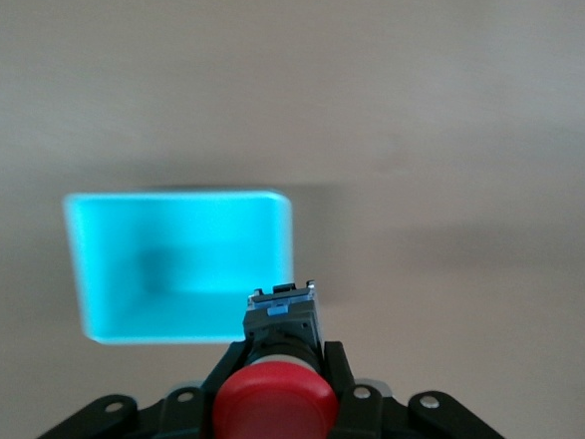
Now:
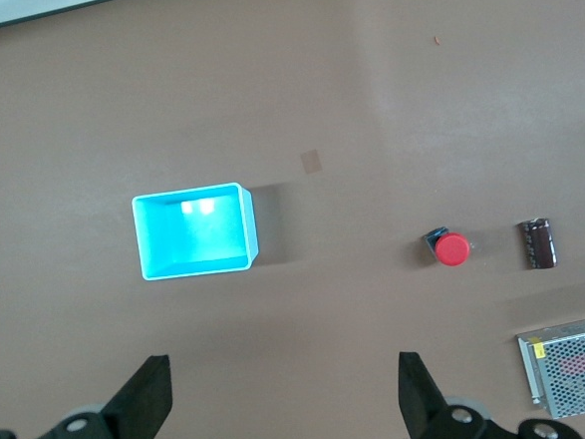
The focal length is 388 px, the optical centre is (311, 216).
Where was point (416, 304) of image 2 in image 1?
[503, 377]
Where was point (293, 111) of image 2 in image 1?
[372, 62]
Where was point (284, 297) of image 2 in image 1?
hidden
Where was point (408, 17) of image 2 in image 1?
out of view
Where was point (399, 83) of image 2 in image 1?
[558, 41]
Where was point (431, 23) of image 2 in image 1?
out of view
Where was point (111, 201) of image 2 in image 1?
[29, 178]
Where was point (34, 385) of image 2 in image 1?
out of view
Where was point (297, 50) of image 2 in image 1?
out of view
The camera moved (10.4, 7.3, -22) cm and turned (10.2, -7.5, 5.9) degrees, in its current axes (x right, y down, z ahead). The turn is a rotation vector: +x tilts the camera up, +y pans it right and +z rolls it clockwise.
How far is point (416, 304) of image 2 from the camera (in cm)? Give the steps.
Same point in image 1: (503, 377)
Lens distortion: small
Without the rotation = (503, 377) rotated by (-10.2, 7.5, -5.9) degrees = (618, 456)
Disparity in x = 618 - 416 = 202 px
Pixels from centre = 618 - 311 = 307 px
Depth = (focal length · move right - pixels from centre · move ahead) / disparity = (388 · 10.4 - 307 · (-22)) / 202 = (4035.2 - (-6754)) / 202 = 10789.2 / 202 = 53.4 cm
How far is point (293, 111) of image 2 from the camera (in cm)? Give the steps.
Same point in image 1: (372, 62)
Lens distortion: small
Without the rotation = (372, 62) rotated by (-10.2, 7.5, -5.9) degrees = (408, 127)
Disparity in x = 408 - 293 = 115 px
Pixels from centre = 408 - 311 = 97 px
Depth = (focal length · move right - pixels from centre · move ahead) / disparity = (388 · 10.4 - 97 · (-22)) / 115 = (4035.2 - (-2134)) / 115 = 6169.2 / 115 = 53.6 cm
